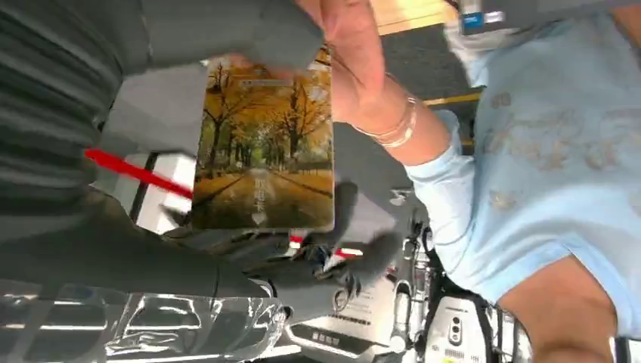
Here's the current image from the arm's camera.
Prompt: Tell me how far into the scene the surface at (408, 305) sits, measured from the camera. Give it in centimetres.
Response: 177.9cm.

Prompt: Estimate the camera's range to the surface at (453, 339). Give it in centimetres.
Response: 157.2cm.

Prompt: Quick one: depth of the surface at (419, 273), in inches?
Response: 71.3in.

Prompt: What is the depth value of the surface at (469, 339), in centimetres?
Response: 155.0cm.

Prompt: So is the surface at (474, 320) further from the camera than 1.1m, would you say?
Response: Yes.

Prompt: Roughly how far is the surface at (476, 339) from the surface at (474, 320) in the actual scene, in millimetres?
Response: 83mm.

